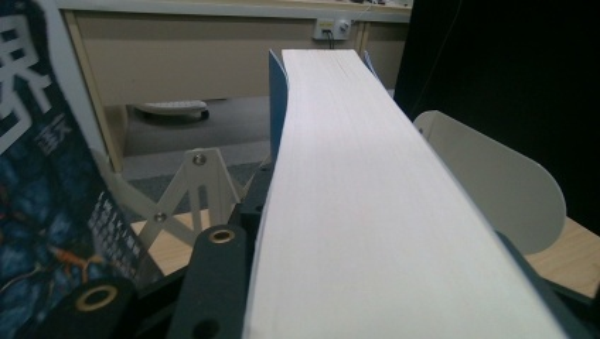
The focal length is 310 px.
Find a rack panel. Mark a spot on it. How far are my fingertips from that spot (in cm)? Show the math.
Where the fingertips would meet: at (328, 174), depth ≈ 11.2 cm
Rack panel: at (495, 191), depth ≈ 24.7 cm
Ahead = object depth - fingertip depth = 24.7 - 11.2 = 13.5 cm
Right of the fingertips ≈ 14.8 cm
Down from the fingertips ≈ 1.6 cm
Straight-line distance = √(ahead² + right² + down²) = √(13.5² + 14.8² + 1.6²) = 20.1 cm
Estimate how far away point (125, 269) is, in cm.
19.3
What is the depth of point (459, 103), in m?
1.44
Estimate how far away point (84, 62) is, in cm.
112.0
